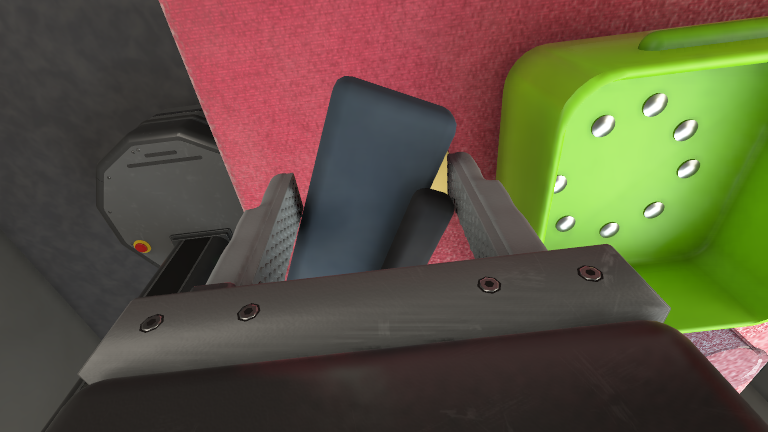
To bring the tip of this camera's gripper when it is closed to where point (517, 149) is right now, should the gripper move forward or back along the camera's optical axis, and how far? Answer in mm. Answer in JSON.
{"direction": "forward", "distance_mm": 134}

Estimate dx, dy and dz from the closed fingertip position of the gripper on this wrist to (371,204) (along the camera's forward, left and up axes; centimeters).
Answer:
(-1.6, 0.0, -1.1)

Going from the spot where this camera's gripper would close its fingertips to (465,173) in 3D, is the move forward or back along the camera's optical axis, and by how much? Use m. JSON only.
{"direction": "back", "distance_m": 0.024}

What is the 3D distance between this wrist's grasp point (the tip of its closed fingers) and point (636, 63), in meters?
0.186

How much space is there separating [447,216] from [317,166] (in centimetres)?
5.6

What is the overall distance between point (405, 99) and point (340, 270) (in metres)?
0.085

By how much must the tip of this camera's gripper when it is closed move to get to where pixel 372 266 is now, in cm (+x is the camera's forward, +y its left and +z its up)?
(0.3, 0.0, -4.1)

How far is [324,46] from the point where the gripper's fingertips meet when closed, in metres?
0.187

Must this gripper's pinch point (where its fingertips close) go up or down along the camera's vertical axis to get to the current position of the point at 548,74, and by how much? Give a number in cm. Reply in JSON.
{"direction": "up", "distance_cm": 8.7}

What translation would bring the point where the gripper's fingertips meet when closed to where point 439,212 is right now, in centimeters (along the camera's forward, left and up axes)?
(-2.4, -2.8, -1.5)

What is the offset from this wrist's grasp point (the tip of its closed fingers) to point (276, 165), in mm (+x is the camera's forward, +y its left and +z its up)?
(188, 104, 35)

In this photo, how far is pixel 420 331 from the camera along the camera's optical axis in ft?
0.209

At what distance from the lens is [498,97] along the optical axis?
0.324 metres

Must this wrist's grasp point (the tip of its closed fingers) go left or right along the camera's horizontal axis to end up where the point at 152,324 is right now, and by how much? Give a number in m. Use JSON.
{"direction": "left", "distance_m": 0.043}

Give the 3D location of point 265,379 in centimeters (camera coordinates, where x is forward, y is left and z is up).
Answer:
(5.8, 2.0, -2.8)

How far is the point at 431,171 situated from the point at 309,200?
0.173ft

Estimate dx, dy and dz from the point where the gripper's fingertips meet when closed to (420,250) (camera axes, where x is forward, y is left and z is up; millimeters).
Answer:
(-14, -21, -31)

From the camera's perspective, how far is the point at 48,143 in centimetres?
111.1

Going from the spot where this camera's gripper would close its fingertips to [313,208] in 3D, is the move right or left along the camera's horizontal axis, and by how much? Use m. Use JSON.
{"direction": "left", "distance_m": 0.025}

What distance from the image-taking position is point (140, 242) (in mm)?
1024
